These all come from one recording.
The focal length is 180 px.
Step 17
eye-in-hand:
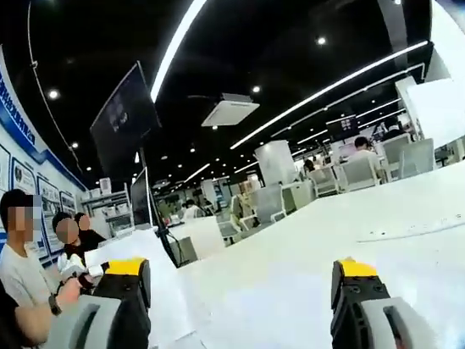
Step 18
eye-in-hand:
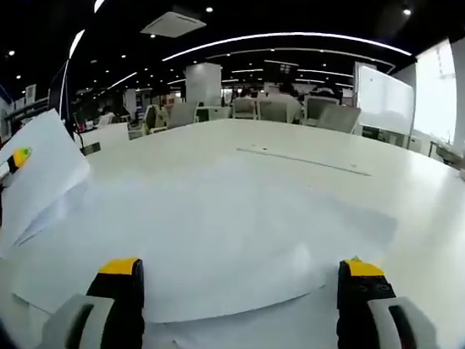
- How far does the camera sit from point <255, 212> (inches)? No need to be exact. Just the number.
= 7
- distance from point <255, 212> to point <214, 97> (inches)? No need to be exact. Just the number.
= 255
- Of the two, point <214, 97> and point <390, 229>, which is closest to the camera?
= point <390, 229>
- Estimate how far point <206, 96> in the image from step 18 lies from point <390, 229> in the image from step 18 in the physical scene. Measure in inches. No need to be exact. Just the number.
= 258
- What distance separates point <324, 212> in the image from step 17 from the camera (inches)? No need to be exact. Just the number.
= 26
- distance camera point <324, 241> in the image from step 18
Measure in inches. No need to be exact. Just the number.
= 5
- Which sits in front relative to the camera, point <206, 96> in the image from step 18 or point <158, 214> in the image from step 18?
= point <158, 214> in the image from step 18
